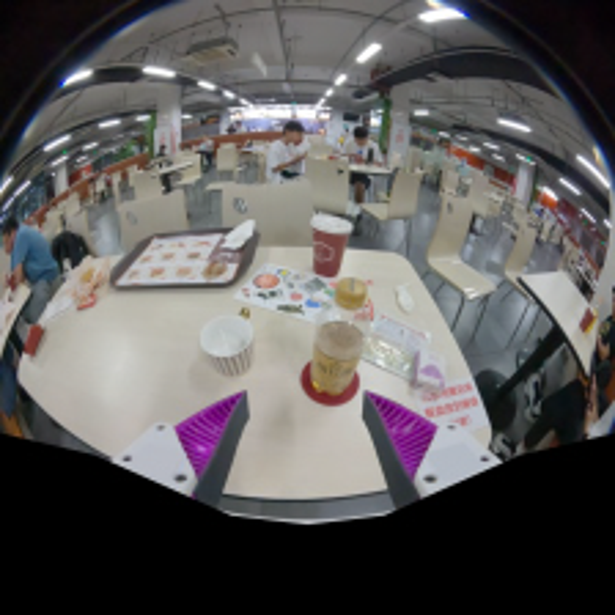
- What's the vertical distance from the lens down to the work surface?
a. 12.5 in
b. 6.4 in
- a
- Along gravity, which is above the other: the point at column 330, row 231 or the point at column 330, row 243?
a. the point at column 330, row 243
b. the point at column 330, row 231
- b
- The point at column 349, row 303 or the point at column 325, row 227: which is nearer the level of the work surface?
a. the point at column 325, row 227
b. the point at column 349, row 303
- a
